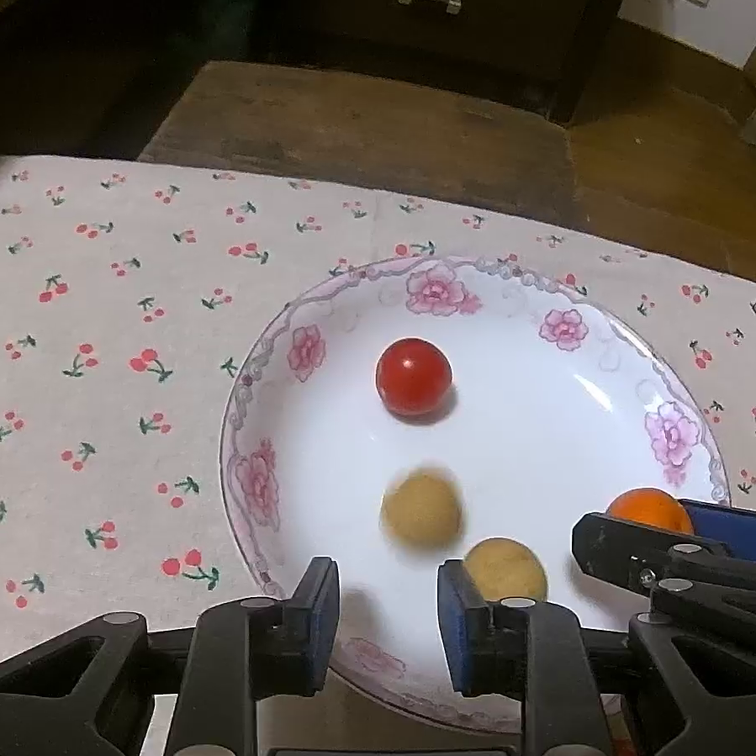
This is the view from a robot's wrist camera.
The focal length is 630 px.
**Question:** Could a parallel gripper set to 0.062 metres close around the tomato at (411, 368)?
1) No
2) Yes
**Answer:** 2

**Question:** In three-dimensional space, how far apart are the tomato at (411, 368) and the white plate at (565, 410)?
1) 0.139 metres
2) 0.021 metres
3) 0.074 metres
4) 0.039 metres
**Answer:** 3

**Question:** Checking: how far is the tomato at (411, 368) from my camera right now?
1) 0.113 metres
2) 0.056 metres
3) 0.227 metres
4) 0.028 metres
**Answer:** 3

**Question:** Please report the distance between the lens and the white plate.
1) 0.400 metres
2) 0.258 metres
3) 0.166 metres
4) 0.620 metres
**Answer:** 2

